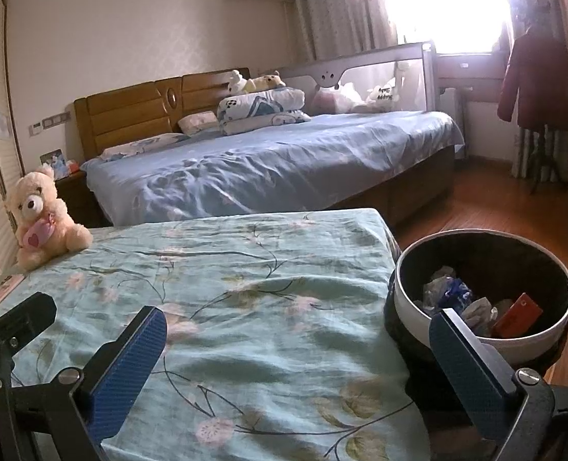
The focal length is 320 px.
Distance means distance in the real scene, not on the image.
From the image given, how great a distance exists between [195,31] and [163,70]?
53.1 centimetres

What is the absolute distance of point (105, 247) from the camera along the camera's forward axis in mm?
578

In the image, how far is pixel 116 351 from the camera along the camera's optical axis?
82mm

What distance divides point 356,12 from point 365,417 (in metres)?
3.214

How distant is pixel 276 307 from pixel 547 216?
5.785 feet

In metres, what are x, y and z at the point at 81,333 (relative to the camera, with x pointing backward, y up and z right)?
(-0.323, -0.132, -0.256)

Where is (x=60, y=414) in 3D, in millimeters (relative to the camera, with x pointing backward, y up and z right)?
(-52, -45, -54)

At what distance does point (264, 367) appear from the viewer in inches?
10.05

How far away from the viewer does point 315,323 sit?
0.988 feet

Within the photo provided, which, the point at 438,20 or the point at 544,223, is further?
the point at 438,20

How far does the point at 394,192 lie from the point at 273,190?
672mm

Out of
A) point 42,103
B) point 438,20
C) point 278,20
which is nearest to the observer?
point 42,103

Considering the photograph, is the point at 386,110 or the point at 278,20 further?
the point at 278,20

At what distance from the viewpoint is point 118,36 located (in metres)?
2.094

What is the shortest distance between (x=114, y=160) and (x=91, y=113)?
2.201 ft

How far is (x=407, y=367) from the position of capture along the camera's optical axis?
23.4cm

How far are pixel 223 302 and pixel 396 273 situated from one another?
0.650 ft

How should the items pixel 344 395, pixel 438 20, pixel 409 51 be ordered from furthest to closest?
pixel 438 20
pixel 409 51
pixel 344 395

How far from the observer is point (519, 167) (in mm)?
1837

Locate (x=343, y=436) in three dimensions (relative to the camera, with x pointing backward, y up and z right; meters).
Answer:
(-0.184, -0.144, 0.040)

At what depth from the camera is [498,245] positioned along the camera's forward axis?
0.325 m

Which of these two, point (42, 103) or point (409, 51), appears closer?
point (409, 51)

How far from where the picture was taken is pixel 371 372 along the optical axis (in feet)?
0.766
